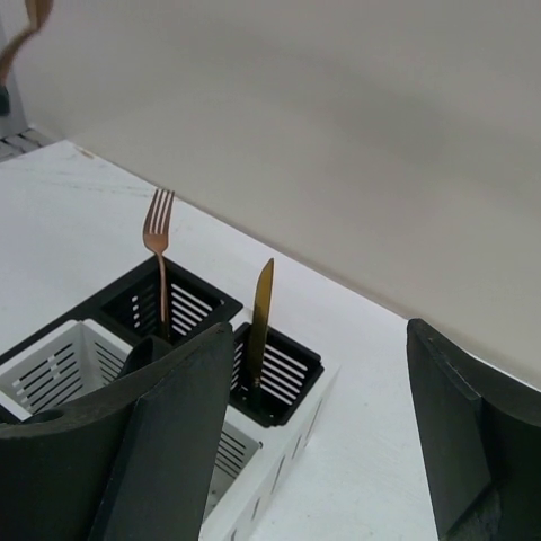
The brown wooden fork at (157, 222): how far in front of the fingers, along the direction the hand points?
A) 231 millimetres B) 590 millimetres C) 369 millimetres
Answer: A
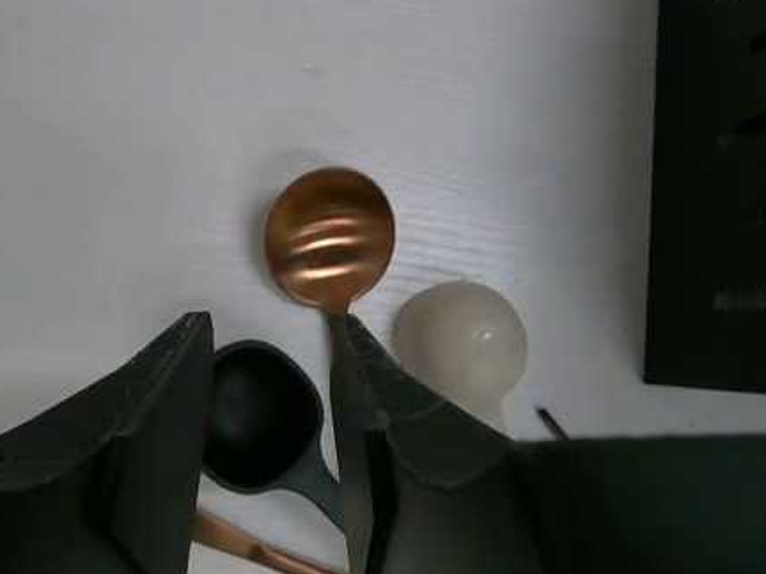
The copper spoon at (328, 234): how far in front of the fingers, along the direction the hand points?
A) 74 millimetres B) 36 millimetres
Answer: A
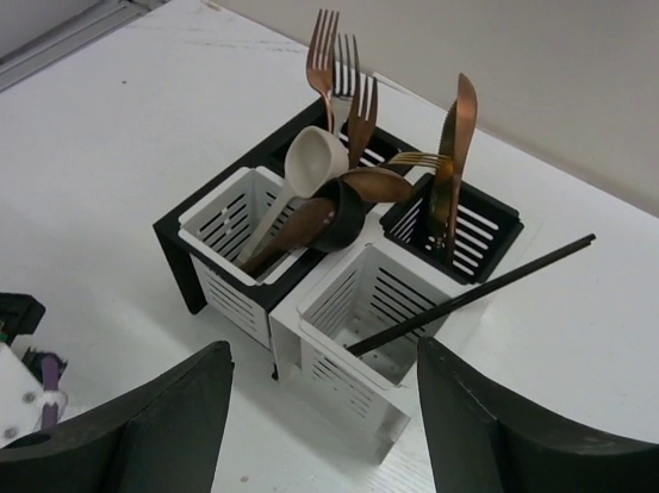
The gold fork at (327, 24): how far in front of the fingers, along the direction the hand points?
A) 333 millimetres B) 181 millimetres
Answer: A
